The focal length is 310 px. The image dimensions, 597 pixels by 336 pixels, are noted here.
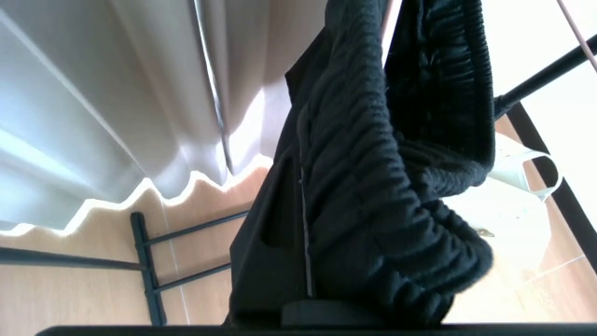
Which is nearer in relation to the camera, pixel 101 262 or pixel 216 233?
pixel 101 262

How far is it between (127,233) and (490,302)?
57.13 inches

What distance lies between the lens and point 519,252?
38.02 inches

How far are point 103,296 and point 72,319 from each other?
0.107m

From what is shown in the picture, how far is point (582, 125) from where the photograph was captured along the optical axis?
1282 mm

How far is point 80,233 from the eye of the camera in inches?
44.38

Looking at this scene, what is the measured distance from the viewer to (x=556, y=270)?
130.2 cm

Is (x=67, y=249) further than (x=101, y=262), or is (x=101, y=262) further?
(x=67, y=249)

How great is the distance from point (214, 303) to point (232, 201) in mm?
398

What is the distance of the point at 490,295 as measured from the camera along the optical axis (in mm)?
1222

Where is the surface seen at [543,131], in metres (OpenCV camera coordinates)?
(1.174, -0.187, 1.432)

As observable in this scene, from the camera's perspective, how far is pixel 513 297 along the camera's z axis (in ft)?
4.039

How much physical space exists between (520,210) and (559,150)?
24.49 inches

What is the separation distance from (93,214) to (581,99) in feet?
6.635

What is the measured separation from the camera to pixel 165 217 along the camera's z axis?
119.4 centimetres

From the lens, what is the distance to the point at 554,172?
142.1cm

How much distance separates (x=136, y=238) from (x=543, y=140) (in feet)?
6.091

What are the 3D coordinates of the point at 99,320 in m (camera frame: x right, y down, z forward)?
(-0.675, 0.515, 1.034)

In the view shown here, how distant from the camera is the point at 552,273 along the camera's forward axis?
1.291m

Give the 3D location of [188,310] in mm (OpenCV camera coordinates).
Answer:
(-388, 506, 1095)
